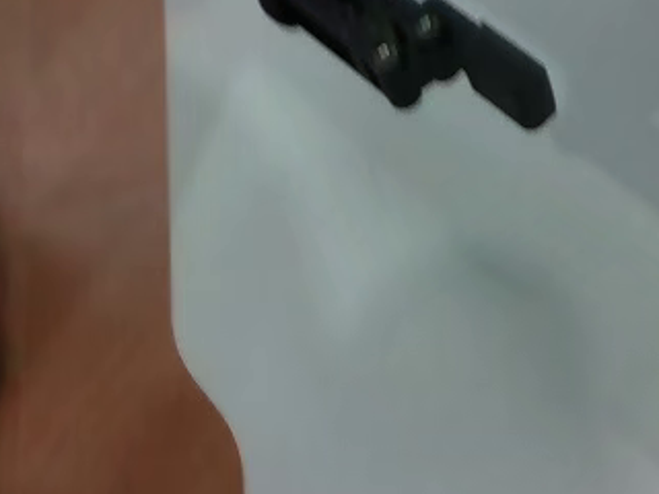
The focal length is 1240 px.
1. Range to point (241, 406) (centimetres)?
41.8 centimetres, roughly.
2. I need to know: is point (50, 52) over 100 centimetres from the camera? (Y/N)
Y.
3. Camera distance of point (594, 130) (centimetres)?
41.0 centimetres or so.
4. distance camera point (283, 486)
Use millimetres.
It's about 398 millimetres away.
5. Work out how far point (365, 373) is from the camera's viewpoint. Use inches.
Estimated at 15.9 inches.
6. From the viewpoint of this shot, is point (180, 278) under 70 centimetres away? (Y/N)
Y.
